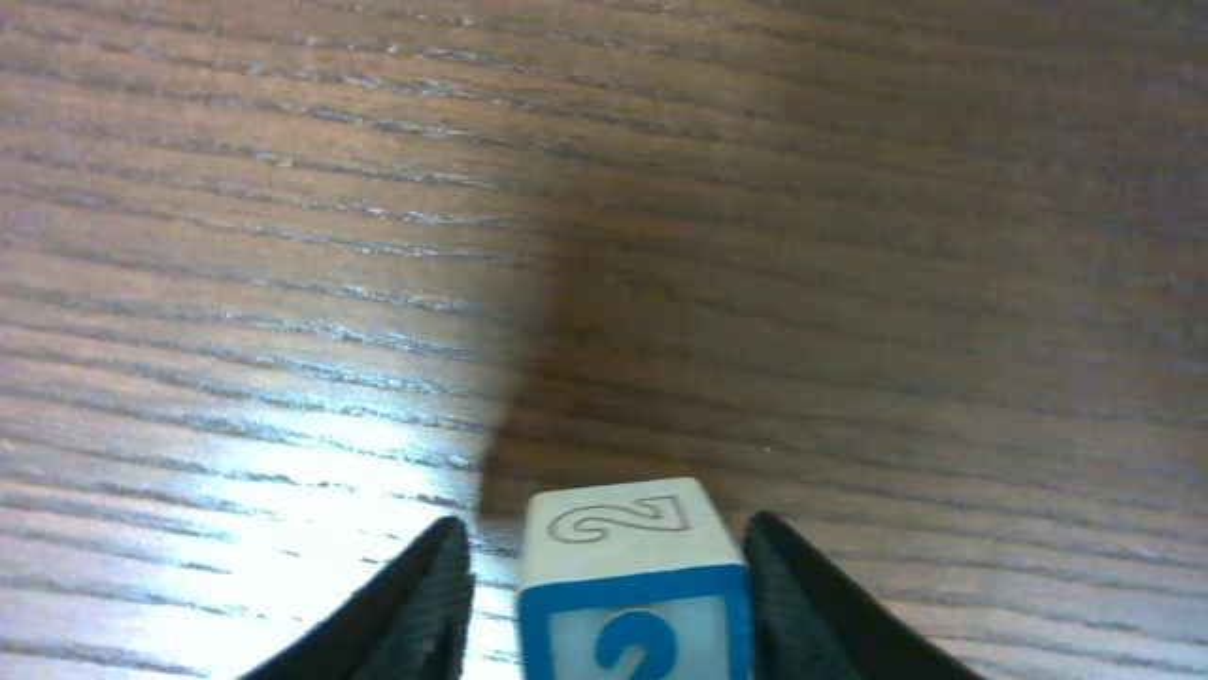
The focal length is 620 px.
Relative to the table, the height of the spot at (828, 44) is 0.0 cm.
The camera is 10.2 cm above the table.
